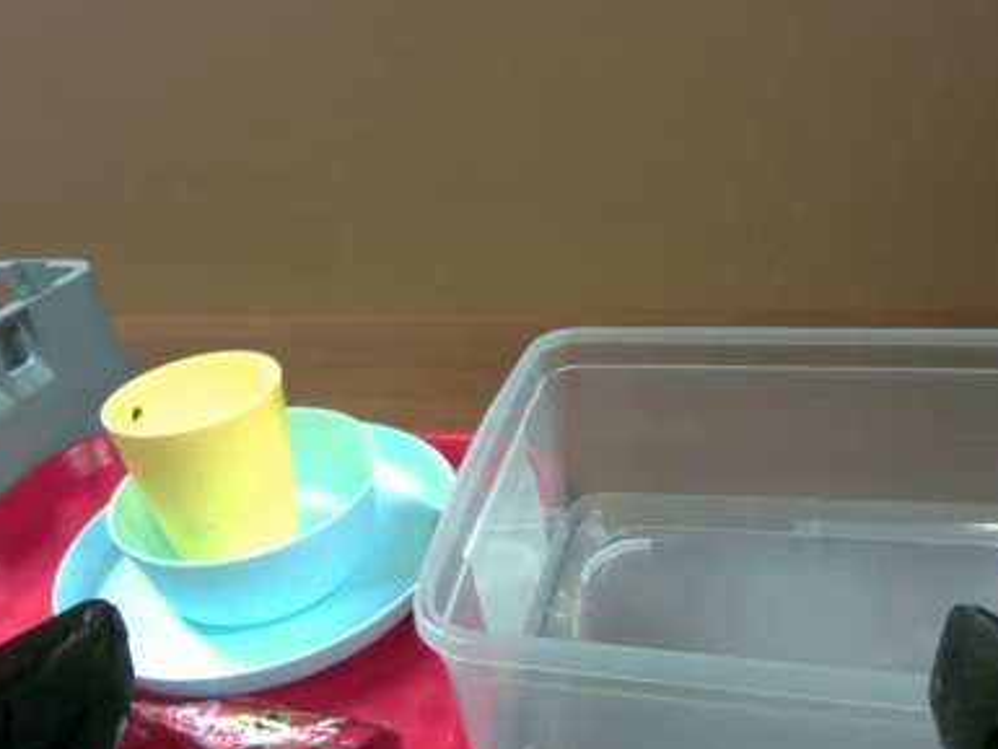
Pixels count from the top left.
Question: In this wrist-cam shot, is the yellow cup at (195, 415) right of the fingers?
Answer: no

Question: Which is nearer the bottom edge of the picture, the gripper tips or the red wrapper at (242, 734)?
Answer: the red wrapper at (242, 734)

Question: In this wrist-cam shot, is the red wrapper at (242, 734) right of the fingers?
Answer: no

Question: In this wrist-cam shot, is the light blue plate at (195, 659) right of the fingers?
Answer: no

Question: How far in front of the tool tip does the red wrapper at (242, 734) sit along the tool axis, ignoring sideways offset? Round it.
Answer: 13 centimeters

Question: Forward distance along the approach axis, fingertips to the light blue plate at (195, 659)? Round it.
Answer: 17 centimeters

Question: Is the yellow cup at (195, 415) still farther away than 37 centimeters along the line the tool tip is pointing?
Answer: no

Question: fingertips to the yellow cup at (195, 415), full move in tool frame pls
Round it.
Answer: left by 15 centimeters, then down by 11 centimeters, then forward by 24 centimeters

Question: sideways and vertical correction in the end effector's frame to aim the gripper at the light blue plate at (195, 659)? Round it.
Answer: left by 13 centimeters, then down by 18 centimeters

